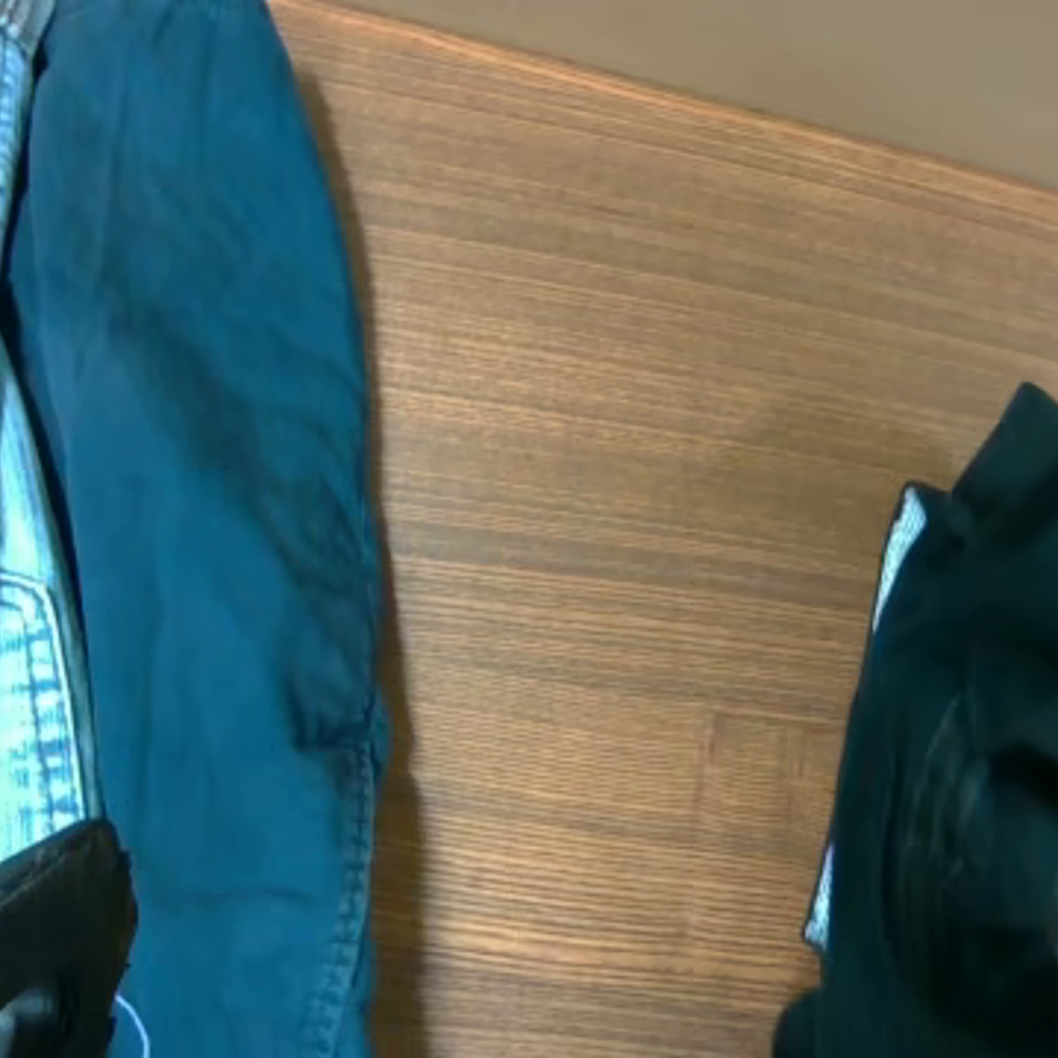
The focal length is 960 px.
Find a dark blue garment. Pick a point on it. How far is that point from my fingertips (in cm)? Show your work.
Where the fingertips would meet: at (592, 868), depth ≈ 9.5 cm
Dark blue garment: at (177, 310), depth ≈ 33.0 cm
Ahead = object depth − fingertip depth = 33.0 − 9.5 = 23.5 cm
Right of the fingertips ≈ -14.6 cm
Down from the fingertips ≈ -11.0 cm
Straight-line distance = √(ahead² + right² + down²) = √(23.5² + (-14.6)² + (-11.0)²) = 29.8 cm
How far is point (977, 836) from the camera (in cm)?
28.8
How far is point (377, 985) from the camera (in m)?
0.32
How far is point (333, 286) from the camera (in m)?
0.36
